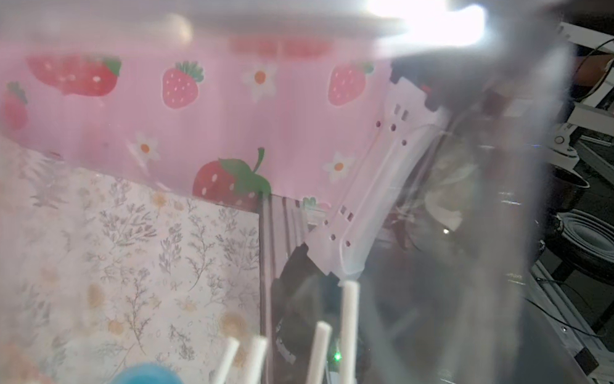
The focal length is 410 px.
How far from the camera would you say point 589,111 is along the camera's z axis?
2.434ft

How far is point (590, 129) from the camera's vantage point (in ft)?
2.49

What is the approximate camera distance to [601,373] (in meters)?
0.71

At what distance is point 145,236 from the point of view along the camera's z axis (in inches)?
21.73

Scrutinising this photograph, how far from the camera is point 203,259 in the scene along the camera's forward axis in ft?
1.96
